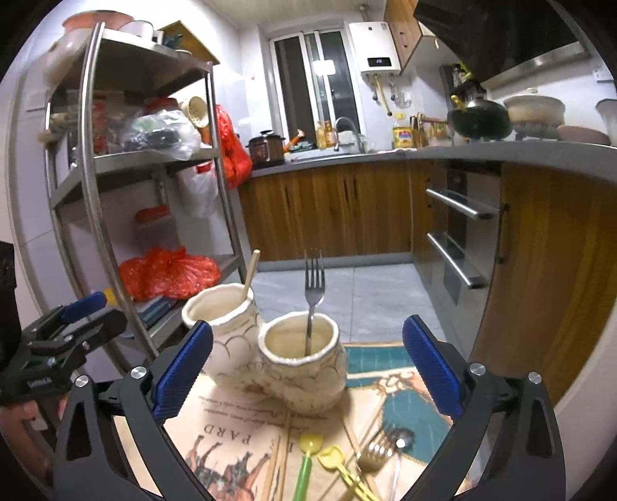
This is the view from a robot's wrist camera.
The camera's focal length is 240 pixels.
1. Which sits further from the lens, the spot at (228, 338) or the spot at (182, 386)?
The spot at (228, 338), I'd say.
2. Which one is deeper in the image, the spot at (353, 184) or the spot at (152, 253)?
The spot at (353, 184) is the farther one.
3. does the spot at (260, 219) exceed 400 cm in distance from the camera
no
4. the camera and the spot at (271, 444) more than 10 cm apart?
yes
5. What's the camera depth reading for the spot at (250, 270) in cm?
Depth: 22.2 cm.
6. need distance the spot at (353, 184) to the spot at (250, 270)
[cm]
Around 137.0 cm, point to point.
